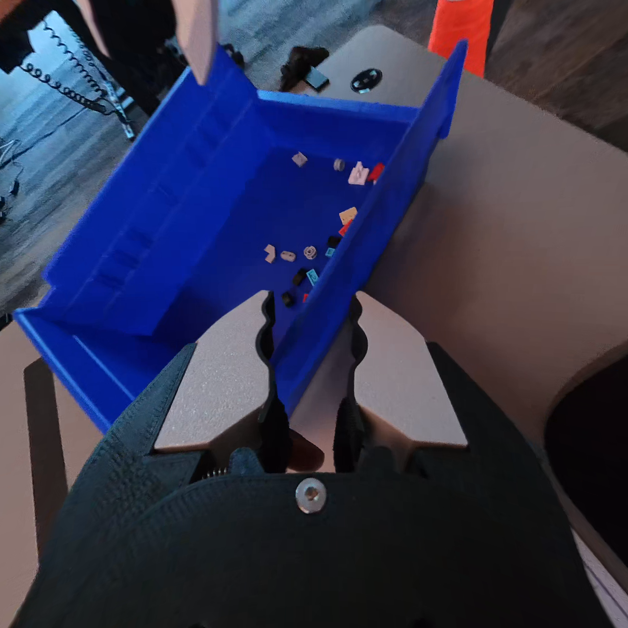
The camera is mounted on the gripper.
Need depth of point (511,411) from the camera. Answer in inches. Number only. 6.8
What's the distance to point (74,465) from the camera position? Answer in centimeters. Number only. 27.3
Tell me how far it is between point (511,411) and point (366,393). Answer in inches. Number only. 6.1
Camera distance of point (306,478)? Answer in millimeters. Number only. 52
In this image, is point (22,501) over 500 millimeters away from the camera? No.
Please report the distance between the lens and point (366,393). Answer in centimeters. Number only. 7.4
